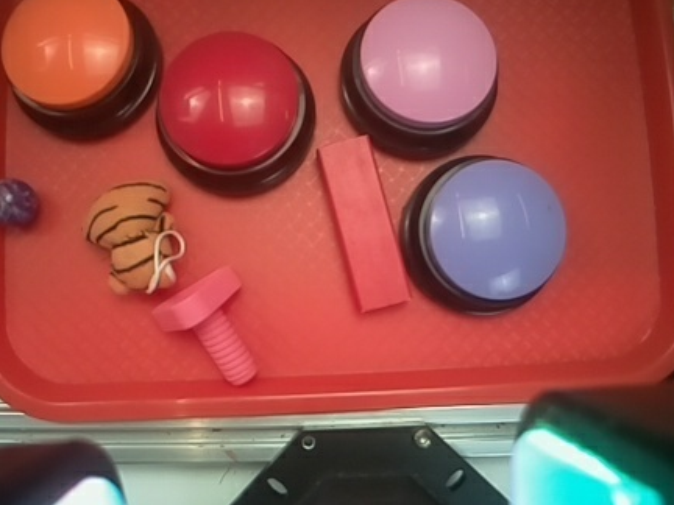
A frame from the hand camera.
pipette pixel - Not visible.
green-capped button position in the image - Can't see any green-capped button.
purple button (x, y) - 490,231
